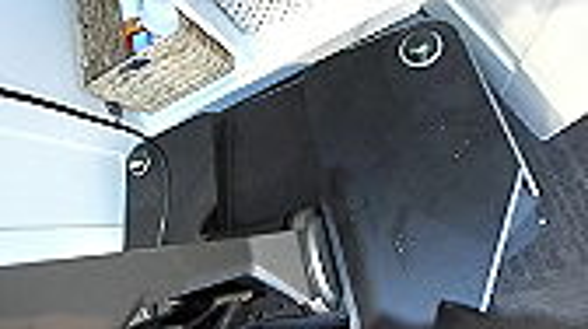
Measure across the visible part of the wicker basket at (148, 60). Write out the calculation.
Physical span ≈ 35.3 cm
Edges: (82, 44), (214, 77)
Span in pixels = √((214 - 82)² + (77 - 44)²) = 136 px
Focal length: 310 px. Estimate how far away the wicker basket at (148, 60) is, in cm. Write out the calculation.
Distance = focal length × physical span / span in pixels = 310 × 35.3 / 136 = 80.5 cm
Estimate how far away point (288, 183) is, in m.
0.500
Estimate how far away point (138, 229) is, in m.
0.585
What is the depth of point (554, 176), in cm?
57.0
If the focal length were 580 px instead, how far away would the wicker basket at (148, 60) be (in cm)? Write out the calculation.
Distance = focal length × physical span / span in pixels = 580 × 35.3 / 136 = 150.5 cm
